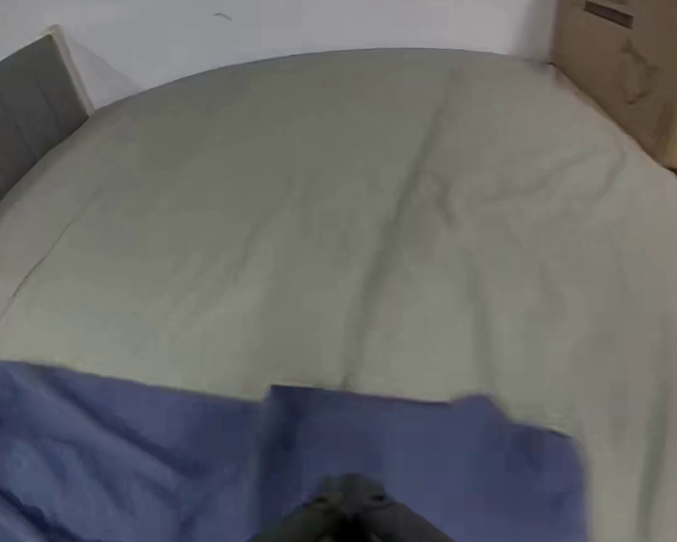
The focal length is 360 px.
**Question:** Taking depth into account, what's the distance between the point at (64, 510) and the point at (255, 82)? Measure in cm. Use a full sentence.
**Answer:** The straight-line distance between the point at (64, 510) and the point at (255, 82) is 84.1 centimeters.

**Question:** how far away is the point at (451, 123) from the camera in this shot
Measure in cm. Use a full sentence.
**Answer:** The z-distance from the camera to the point at (451, 123) is 49.0 centimeters.

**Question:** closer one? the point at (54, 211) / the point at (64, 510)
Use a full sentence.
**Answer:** The nearer to the camera, of the point at (54, 211) and the point at (64, 510), is the point at (64, 510).

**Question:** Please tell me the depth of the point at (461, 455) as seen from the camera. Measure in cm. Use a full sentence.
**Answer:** The camera is separated from the point at (461, 455) by 18.6 centimeters.

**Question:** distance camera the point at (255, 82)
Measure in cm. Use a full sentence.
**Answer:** In this image, the depth of the point at (255, 82) is roughly 75.6 centimeters.

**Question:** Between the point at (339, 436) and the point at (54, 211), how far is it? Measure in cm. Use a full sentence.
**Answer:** Measured in 3D, the distance from the point at (54, 211) to the point at (339, 436) is 62.0 centimeters.

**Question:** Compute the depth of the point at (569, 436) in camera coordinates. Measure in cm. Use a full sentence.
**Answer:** By my estimate, the point at (569, 436) is 18.4 centimeters from the camera.

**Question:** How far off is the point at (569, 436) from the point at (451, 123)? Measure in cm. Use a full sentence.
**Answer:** The Euclidean distance from the point at (451, 123) to the point at (569, 436) measures 44.4 centimeters.

